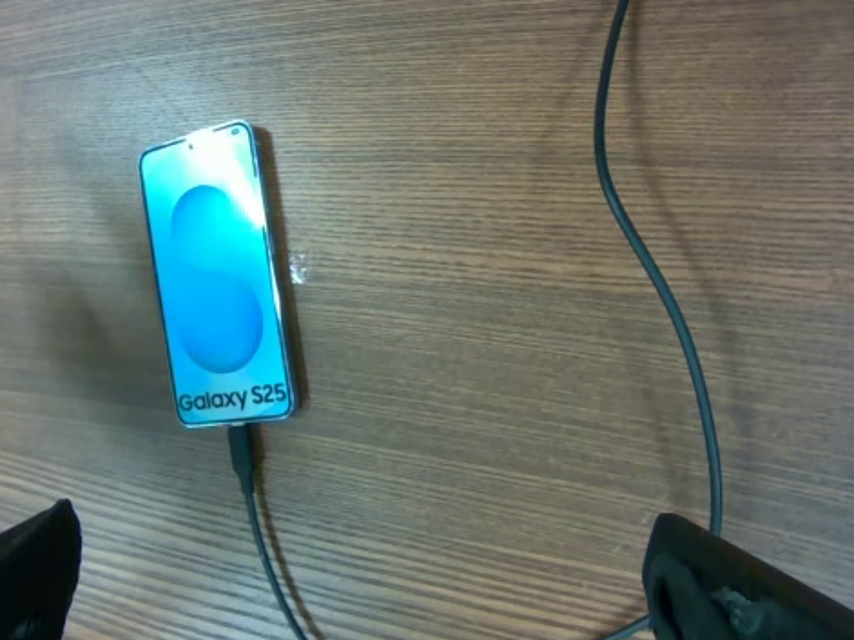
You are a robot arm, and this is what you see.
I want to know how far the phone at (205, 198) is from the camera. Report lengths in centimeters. 29.1 cm.
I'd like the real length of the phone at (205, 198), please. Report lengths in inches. 5.7 in.
